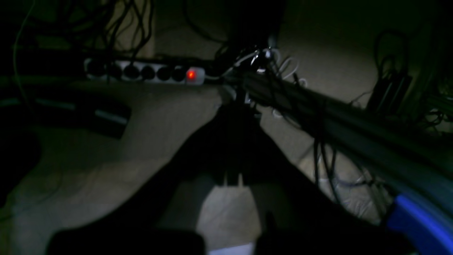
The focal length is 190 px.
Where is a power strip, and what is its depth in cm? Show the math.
Pixel: (150, 73)
Endpoints: (143, 82), (144, 62)
Apparent span = sqrt((144 - 143)^2 + (82 - 62)^2) = 20 px
Actual span: about 5.2 cm
Distance from the camera = focal length * actual span / apparent span = 190 * 5.2 / 20 = 49.4 cm
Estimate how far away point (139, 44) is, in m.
0.560
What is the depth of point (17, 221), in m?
0.676
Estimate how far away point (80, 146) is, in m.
0.639
